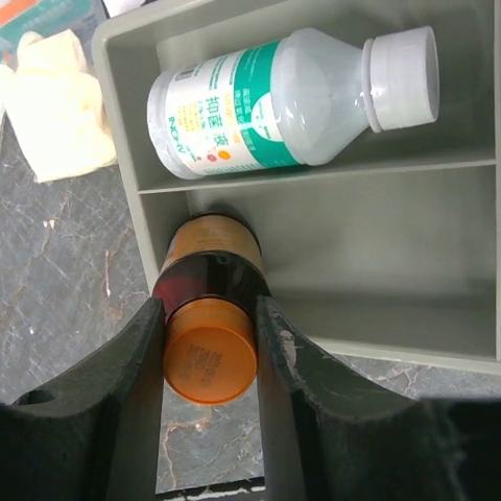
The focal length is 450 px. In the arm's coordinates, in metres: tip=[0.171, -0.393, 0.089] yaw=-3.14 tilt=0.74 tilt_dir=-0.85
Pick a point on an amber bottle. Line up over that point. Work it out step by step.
Amber bottle: at (212, 262)
Where the gripper would land: (295, 243)
Error right in the image ≈ -0.007 m
Error up in the image ≈ 0.011 m (measured parallel to the ground, though from here the point appears below the landing spot)
Image right, in the arm's axes = (cos(yaw), sin(yaw)) = (cos(-3.14), sin(-3.14)) = (-1.000, -0.002)
Image up, in the arm's axes = (-sin(yaw), cos(yaw)) = (0.002, -1.000)
Move = error right × image right + error up × image up = -0.007 × (-1.000, -0.002) + 0.011 × (0.002, -1.000) = (0.007, -0.011) m
Goal = tip + move = (0.171, -0.393) + (0.007, -0.011) = (0.178, -0.404) m
Distance to move = √(0.007² + (-0.011)²) = 0.013 m
Already lined up (within 0.02 m)? 0.013 < 0.02, so yes
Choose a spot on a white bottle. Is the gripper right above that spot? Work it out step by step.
White bottle: at (268, 98)
Where the gripper would land: (295, 243)
Error right in the image ≈ 0.006 m (measured parallel to the ground, though from here the point appears left of the landing spot)
Error up in the image ≈ 0.066 m
Image right, in the arm's axes = (cos(yaw), sin(yaw)) = (cos(-3.14), sin(-3.14)) = (-1.000, -0.002)
Image up, in the arm's axes = (-sin(yaw), cos(yaw)) = (0.002, -1.000)
Move = error right × image right + error up × image up = 0.006 × (-1.000, -0.002) + 0.066 × (0.002, -1.000) = (-0.006, -0.066) m
Goal = tip + move = (0.171, -0.393) + (-0.006, -0.066) = (0.165, -0.459) m
Distance to move = √((-0.006)² + (-0.066)²) = 0.066 m
Lined up (within 0.02 m)? 0.066 ≥ 0.02, so no
